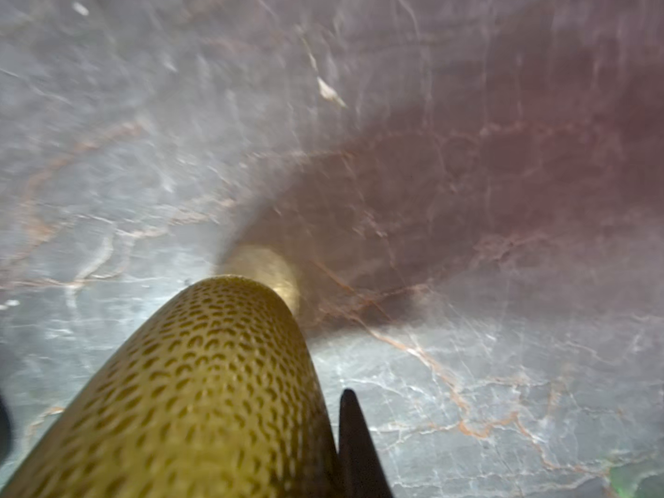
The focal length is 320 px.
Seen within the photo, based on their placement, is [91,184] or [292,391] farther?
[91,184]

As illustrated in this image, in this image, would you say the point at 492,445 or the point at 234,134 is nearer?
the point at 234,134

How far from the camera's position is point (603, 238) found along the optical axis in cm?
12.1

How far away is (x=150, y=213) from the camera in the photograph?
0.129m

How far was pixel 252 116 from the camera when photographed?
0.116 meters

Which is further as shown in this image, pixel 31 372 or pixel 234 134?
pixel 31 372

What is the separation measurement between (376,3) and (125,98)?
3.88 inches

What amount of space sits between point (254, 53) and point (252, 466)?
4.54 inches

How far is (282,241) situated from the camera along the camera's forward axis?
129 millimetres

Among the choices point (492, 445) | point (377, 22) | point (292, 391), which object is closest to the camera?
point (292, 391)

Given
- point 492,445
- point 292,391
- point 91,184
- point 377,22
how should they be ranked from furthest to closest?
point 492,445, point 91,184, point 377,22, point 292,391

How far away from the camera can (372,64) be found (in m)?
0.109

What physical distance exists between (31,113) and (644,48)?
8.82 inches

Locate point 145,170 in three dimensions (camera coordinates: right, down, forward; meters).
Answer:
(-0.076, -0.030, 0.124)

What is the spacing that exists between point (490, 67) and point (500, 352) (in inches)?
4.09

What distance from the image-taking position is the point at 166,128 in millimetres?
119

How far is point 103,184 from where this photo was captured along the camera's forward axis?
127mm

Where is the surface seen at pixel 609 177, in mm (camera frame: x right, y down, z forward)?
(99, -24, 115)

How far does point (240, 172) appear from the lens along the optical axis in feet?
0.400

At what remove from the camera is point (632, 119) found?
0.357 ft

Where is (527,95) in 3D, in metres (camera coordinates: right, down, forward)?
(0.068, -0.050, 0.108)

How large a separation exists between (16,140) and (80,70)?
4.1 cm

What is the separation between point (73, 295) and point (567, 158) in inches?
8.26
